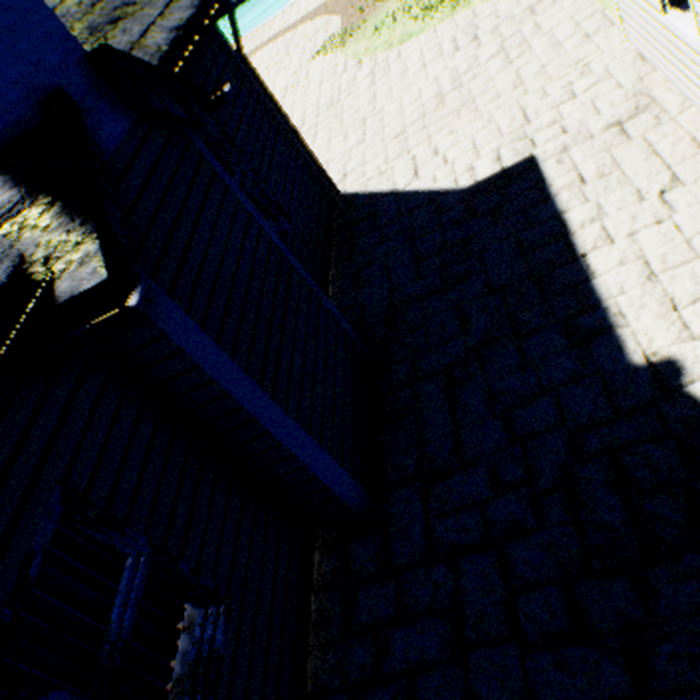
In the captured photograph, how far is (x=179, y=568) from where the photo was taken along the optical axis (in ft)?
13.9

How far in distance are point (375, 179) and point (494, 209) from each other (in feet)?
9.13

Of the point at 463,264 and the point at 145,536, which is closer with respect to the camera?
the point at 145,536

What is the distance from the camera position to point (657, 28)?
22.4 ft

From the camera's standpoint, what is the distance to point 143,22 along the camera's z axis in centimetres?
680

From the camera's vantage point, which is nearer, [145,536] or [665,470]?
[145,536]

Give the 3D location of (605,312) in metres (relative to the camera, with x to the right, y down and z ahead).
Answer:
(2.31, -0.36, 5.67)

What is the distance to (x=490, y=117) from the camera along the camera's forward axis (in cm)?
912

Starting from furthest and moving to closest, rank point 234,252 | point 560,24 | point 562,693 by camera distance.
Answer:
point 560,24
point 234,252
point 562,693

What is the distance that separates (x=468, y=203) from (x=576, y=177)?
4.49 ft

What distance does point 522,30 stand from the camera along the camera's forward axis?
10.5 metres

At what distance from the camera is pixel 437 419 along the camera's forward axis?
5948 millimetres

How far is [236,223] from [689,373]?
151 inches

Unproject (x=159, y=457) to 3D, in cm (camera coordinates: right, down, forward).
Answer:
(-130, 72, 446)

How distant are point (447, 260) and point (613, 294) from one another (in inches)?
86.0

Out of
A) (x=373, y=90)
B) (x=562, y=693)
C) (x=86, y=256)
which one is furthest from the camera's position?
(x=373, y=90)

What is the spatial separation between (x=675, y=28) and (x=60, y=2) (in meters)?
6.61

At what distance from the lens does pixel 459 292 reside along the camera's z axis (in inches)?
274

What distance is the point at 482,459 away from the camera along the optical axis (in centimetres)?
539

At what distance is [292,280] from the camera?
19.7ft

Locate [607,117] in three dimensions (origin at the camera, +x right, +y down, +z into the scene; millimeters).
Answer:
(3178, -2867, 7553)

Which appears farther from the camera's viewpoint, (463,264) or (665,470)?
(463,264)

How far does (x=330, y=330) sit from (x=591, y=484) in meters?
2.83
